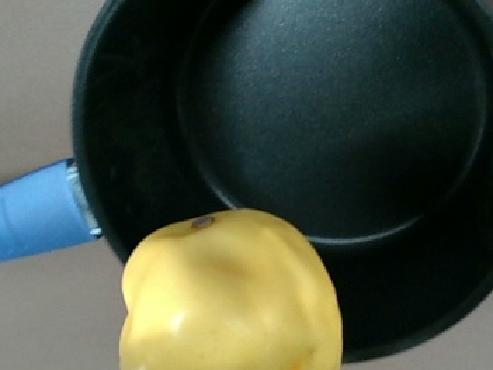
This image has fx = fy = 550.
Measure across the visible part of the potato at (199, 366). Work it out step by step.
True size ≈ 5.8 cm
Edge pixels: (120, 366), (340, 366)
Size in pixels = 340 − 120 = 220 px
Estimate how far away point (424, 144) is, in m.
0.250
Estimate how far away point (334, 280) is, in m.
0.265
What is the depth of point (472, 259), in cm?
21.3
